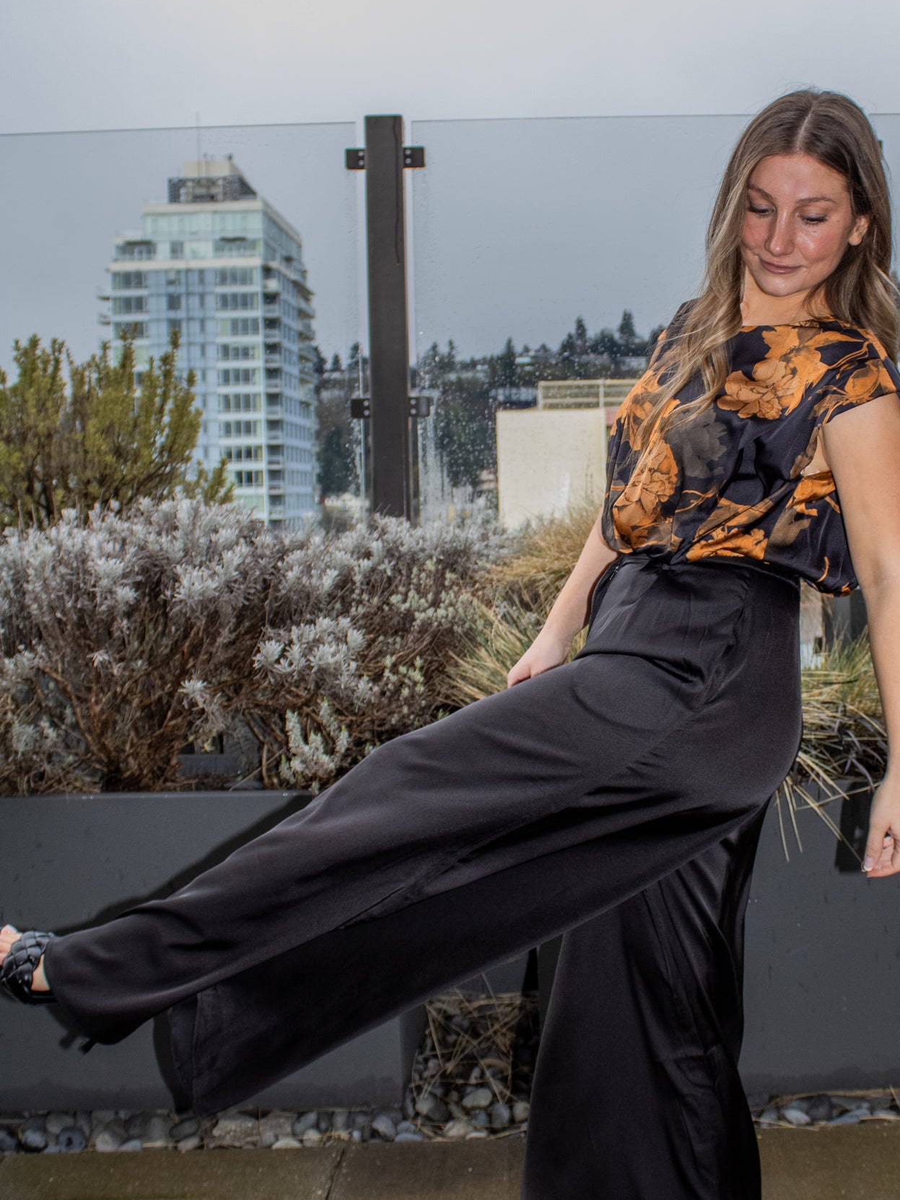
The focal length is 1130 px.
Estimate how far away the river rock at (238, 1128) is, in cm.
267.0
